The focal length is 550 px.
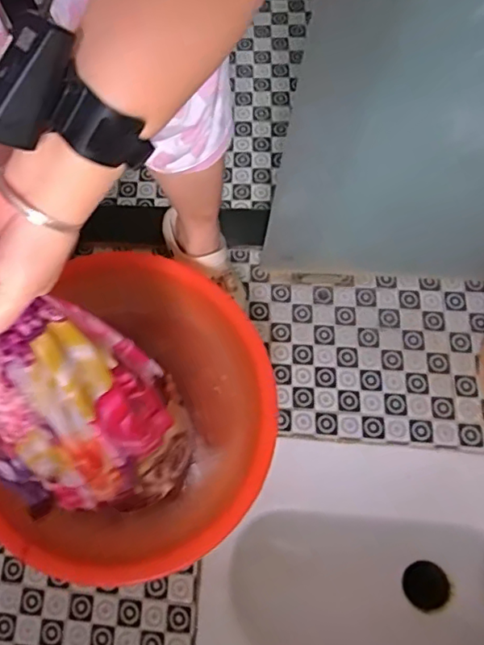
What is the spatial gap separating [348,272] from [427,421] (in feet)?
0.88

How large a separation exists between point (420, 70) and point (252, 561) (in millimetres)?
766

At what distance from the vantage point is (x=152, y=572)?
0.73 metres

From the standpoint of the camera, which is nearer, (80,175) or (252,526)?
(80,175)

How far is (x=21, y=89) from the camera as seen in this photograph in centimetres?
26.1

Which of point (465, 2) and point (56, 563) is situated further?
point (56, 563)

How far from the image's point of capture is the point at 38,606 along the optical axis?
81.2cm

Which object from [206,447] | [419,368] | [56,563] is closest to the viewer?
[56,563]

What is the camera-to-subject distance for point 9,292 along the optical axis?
1.086 ft

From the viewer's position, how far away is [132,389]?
21.67 inches

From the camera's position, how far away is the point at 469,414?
96.7cm

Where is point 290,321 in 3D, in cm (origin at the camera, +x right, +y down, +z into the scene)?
(7.5, -0.7, 96.8)

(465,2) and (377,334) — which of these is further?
(377,334)

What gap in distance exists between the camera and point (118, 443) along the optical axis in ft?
1.90

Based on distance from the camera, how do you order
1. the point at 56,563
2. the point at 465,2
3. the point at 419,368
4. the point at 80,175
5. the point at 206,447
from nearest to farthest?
the point at 80,175 → the point at 465,2 → the point at 56,563 → the point at 206,447 → the point at 419,368

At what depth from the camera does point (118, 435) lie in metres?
0.57

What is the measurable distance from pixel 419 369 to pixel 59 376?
701 mm

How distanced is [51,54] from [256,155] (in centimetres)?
80.7

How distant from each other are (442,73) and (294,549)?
75.0 cm

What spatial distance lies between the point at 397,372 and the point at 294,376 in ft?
0.55

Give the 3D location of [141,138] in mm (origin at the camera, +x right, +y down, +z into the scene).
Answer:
(-59, -108, 307)

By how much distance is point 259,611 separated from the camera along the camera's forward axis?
0.93m

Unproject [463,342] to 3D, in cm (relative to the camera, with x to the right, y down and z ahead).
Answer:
(35.6, 2.5, 99.6)
